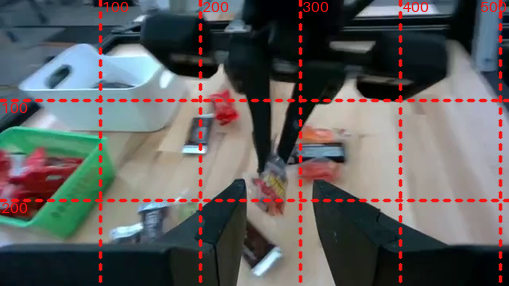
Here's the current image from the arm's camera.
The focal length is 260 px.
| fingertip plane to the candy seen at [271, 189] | 3.6 centimeters |
